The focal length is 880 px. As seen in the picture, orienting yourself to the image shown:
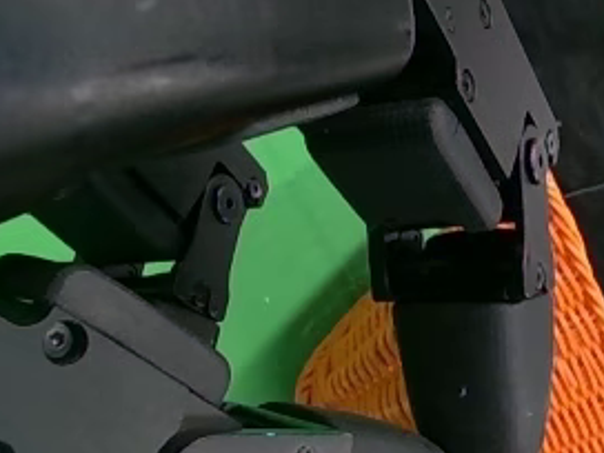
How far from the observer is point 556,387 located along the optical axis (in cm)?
43.2

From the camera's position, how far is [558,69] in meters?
0.851

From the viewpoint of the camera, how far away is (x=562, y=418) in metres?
0.436

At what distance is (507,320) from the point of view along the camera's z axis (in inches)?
5.17

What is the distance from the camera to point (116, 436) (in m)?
0.089

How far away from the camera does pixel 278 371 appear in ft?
1.100

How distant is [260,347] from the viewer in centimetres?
33.1

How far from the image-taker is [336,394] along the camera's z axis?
0.323 metres

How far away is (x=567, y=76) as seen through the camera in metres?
0.850

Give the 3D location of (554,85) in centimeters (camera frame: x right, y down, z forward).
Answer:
(25.2, -14.1, 85.7)
